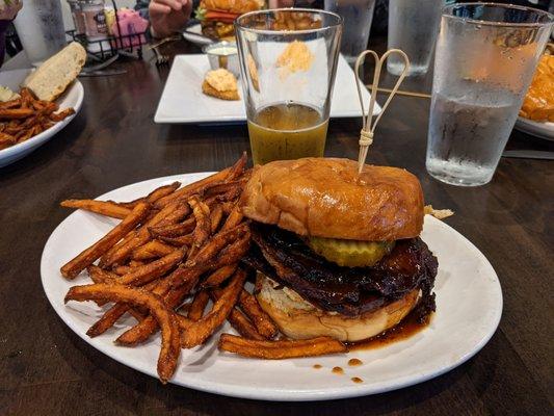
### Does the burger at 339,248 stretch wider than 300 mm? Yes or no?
No

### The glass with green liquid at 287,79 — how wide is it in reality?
76 mm

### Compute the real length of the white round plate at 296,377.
261 mm

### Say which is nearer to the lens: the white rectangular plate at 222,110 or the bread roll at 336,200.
The bread roll

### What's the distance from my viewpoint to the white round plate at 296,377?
363 mm

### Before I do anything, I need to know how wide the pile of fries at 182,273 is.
143 mm

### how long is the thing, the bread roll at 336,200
106 mm

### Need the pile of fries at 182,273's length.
205 mm

